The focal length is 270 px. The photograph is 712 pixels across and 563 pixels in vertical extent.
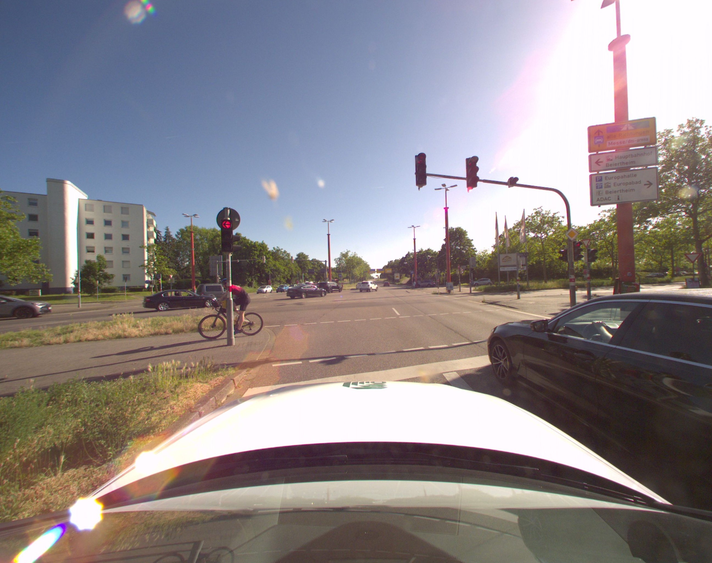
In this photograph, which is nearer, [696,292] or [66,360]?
[696,292]

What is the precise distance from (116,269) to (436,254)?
73.2 metres

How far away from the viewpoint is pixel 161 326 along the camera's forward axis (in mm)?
9388

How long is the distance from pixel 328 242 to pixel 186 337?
41109 millimetres

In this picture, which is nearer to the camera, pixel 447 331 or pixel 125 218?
pixel 447 331

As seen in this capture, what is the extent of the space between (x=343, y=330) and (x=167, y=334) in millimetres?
5865

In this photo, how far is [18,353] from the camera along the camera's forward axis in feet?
22.4

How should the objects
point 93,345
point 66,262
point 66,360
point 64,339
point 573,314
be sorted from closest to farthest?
point 573,314
point 66,360
point 93,345
point 64,339
point 66,262

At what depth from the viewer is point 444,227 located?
32.0 m

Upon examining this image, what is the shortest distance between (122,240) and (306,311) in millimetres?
62903

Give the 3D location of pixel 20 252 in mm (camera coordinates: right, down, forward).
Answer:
(-44852, -3517, 35088)

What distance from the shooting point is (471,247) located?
6780 cm

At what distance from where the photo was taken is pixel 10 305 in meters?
16.2

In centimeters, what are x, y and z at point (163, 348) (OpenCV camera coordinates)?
(-503, 173, 678)

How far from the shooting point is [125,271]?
182ft

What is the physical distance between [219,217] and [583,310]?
7.59 meters

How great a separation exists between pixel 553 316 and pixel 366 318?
869cm

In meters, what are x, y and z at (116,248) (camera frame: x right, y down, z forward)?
(-50.28, -6.26, 54.76)

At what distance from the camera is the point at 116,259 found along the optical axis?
179 ft

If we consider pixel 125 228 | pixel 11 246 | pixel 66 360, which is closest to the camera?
pixel 66 360

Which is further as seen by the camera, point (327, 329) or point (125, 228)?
point (125, 228)

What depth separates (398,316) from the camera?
1184cm

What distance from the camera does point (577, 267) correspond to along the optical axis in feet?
244
